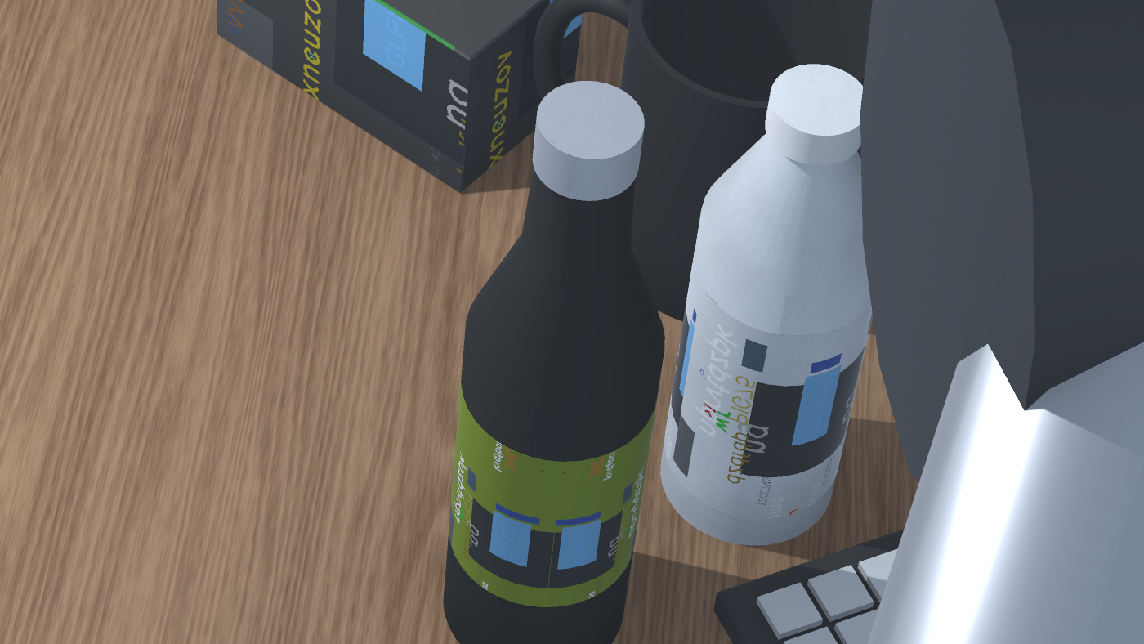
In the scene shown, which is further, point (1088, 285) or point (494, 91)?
point (494, 91)

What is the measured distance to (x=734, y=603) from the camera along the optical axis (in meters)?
1.068

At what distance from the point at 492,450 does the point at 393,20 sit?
0.233m

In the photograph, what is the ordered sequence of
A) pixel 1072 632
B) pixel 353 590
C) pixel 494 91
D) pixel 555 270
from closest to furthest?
1. pixel 1072 632
2. pixel 555 270
3. pixel 353 590
4. pixel 494 91

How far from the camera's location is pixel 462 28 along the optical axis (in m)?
1.151

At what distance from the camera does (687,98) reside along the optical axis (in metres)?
1.083

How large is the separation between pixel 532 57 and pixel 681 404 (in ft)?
0.560

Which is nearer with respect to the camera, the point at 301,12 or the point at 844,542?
the point at 844,542

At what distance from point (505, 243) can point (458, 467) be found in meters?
0.186

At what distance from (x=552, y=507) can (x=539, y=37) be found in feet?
0.740

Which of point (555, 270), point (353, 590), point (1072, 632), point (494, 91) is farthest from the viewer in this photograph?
point (494, 91)

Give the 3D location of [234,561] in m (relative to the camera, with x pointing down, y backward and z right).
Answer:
(0.079, -1.080, -0.112)

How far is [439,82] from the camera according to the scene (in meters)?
1.161

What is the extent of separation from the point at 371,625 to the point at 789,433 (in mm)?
151

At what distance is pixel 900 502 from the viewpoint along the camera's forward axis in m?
1.118

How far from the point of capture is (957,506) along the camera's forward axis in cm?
48.7

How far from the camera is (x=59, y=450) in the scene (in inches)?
43.48

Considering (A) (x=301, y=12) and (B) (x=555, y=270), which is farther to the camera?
(A) (x=301, y=12)

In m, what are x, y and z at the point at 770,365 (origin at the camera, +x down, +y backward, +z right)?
(0.014, -1.029, 0.063)

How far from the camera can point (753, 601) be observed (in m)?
1.069

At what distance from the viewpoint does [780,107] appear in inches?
38.42

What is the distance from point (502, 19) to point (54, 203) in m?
0.176

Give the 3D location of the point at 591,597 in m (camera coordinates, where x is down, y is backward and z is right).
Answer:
(0.087, -1.032, 0.006)
